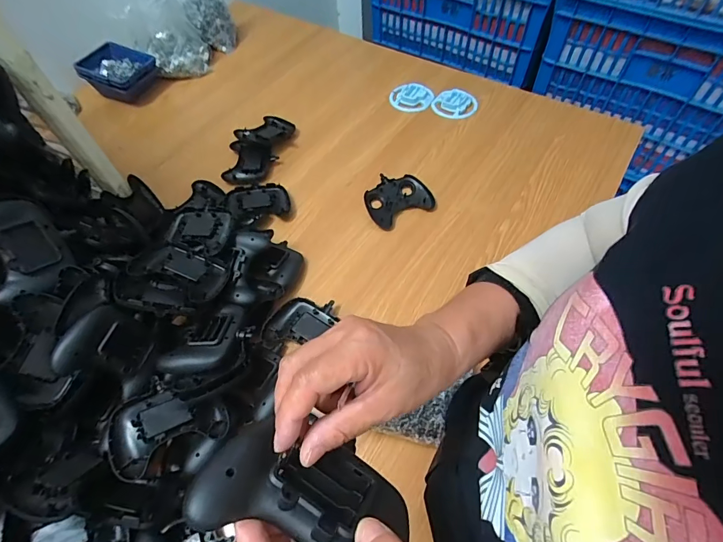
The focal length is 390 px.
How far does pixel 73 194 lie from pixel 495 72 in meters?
1.21

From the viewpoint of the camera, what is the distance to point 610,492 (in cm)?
16.3

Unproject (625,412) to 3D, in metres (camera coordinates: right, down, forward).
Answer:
(0.115, 0.061, 0.170)

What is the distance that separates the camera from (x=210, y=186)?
2.541 feet

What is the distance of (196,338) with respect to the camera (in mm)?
525

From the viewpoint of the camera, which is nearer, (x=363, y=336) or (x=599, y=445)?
(x=599, y=445)

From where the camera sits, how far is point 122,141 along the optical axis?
86.8 cm

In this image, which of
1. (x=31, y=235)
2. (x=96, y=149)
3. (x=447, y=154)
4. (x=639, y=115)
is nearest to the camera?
(x=31, y=235)

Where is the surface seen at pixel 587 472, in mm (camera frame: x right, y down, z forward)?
(99, 88, 172)

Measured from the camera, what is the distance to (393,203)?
0.75 meters

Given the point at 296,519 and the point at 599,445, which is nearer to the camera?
the point at 599,445

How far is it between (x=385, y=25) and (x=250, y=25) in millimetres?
522

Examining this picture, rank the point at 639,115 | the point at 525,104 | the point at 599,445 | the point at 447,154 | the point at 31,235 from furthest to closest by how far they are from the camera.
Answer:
the point at 639,115, the point at 525,104, the point at 447,154, the point at 31,235, the point at 599,445

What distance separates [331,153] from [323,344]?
668 millimetres

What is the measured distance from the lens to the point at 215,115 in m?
0.89

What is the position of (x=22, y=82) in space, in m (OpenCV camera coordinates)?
(-0.443, -0.246, 0.512)

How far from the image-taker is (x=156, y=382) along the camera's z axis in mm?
505

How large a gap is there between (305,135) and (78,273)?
539 mm

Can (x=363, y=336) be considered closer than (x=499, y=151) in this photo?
Yes

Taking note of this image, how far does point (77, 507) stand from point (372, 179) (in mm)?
645

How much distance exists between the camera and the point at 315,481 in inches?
9.25

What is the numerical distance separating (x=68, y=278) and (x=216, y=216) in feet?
0.75

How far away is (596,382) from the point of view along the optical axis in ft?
0.60
